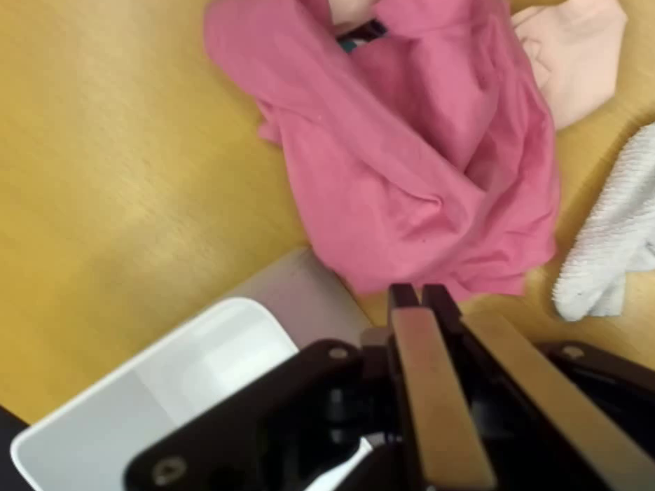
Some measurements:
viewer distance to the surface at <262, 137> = 46cm
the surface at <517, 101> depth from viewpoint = 36cm
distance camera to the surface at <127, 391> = 55cm
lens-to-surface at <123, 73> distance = 48cm
